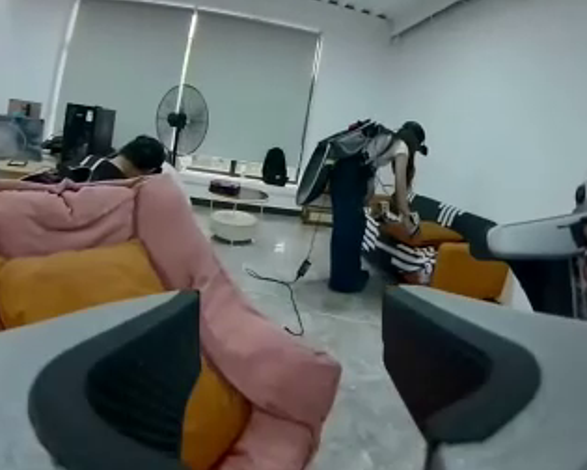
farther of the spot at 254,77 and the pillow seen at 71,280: the spot at 254,77
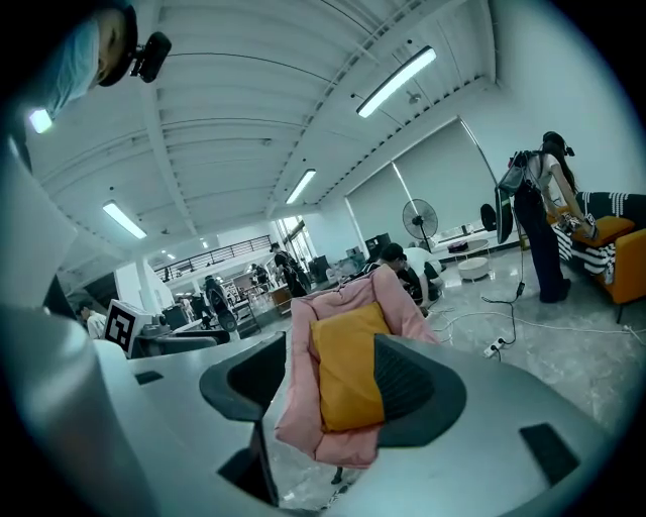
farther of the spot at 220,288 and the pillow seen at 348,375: the spot at 220,288
